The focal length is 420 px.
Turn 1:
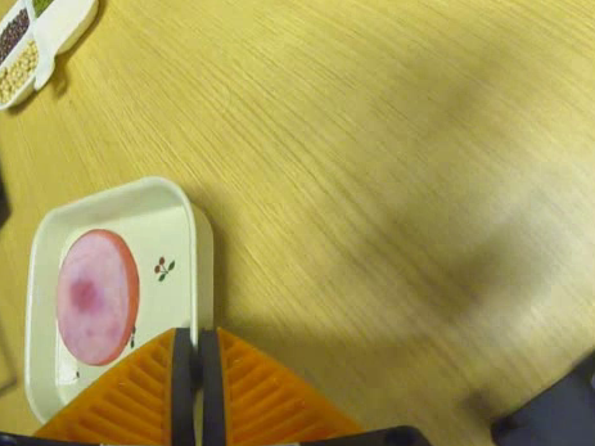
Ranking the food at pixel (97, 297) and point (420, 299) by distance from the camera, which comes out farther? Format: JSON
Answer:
{"answer": "food at pixel (97, 297)"}
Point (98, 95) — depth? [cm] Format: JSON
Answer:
{"answer_cm": 25.4}
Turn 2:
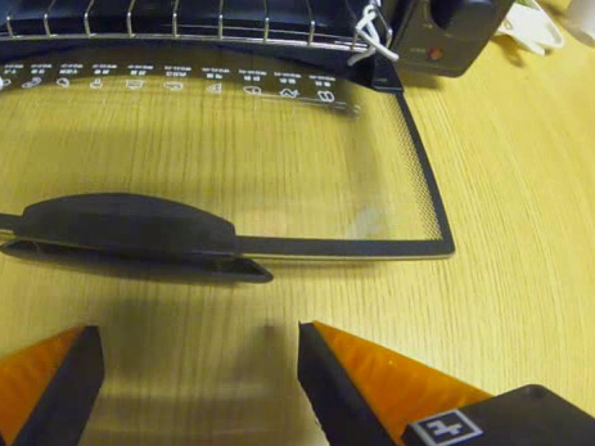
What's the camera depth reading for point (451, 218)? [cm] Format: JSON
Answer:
{"answer_cm": 22.6}
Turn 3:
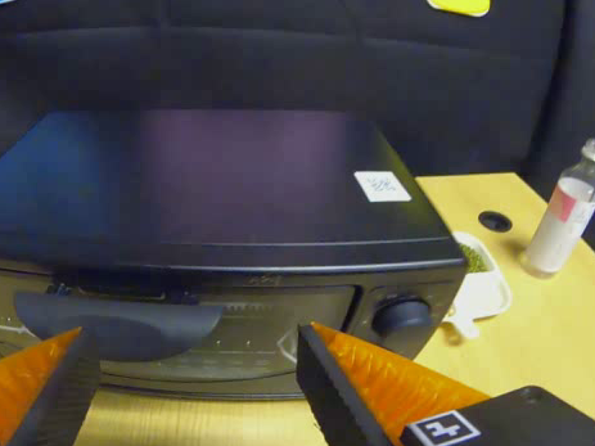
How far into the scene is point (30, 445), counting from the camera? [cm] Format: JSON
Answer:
{"answer_cm": 6.9}
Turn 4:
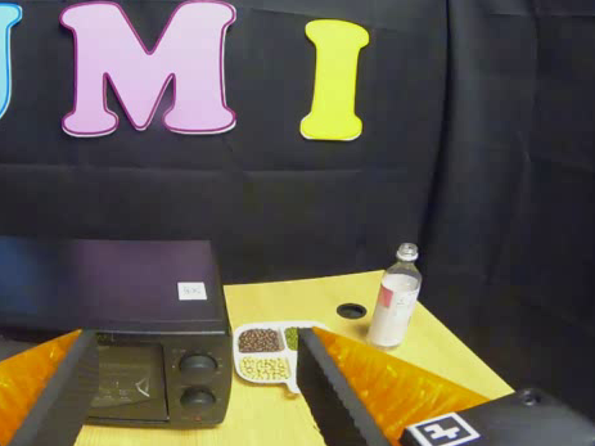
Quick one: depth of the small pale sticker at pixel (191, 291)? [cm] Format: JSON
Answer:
{"answer_cm": 43.5}
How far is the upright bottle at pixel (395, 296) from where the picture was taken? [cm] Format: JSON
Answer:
{"answer_cm": 59.6}
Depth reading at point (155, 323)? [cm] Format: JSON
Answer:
{"answer_cm": 36.7}
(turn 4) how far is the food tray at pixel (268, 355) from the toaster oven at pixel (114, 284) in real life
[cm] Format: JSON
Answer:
{"answer_cm": 26.6}
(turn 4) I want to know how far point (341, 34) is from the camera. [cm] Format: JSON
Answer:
{"answer_cm": 92.9}
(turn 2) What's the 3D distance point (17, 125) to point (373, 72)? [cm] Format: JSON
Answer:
{"answer_cm": 20.7}
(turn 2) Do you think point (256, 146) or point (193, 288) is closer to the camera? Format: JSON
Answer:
{"answer": "point (193, 288)"}
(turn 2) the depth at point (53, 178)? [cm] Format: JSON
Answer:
{"answer_cm": 19.2}
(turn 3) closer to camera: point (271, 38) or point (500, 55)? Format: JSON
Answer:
{"answer": "point (271, 38)"}
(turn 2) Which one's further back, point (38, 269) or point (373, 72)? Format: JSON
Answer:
{"answer": "point (373, 72)"}
